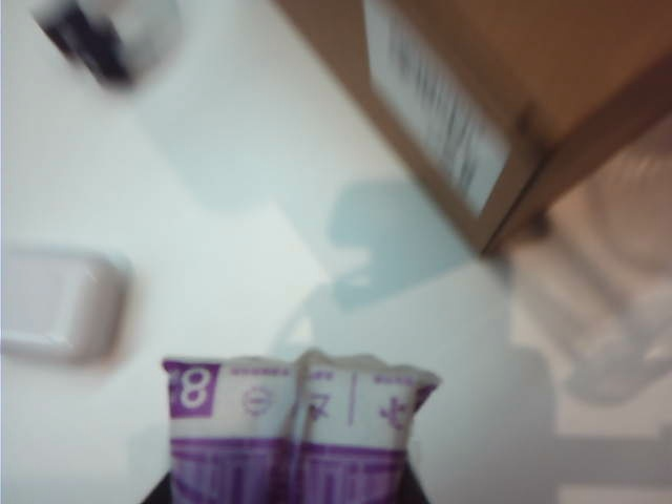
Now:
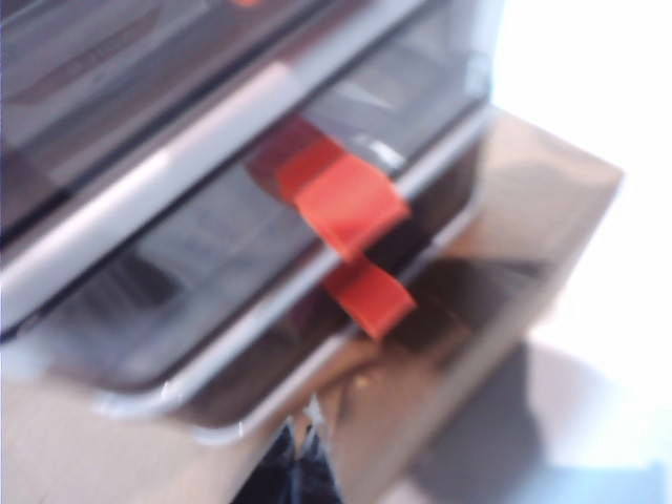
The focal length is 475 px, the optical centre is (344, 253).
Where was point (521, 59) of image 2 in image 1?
out of view
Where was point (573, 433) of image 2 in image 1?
out of view
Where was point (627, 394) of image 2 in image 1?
out of view
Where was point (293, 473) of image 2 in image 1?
on the gripper
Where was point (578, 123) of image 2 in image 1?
out of view
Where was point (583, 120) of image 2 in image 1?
out of view
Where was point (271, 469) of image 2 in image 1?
on the gripper
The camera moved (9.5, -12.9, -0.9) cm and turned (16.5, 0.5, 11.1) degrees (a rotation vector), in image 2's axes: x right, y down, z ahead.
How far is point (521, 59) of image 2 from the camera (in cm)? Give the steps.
Match in image 1: out of view, so can't triangulate
Estimated depth ≈ 33.2 cm
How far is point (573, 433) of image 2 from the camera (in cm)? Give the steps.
Match in image 1: out of view, so can't triangulate
Estimated depth ≈ 21.8 cm
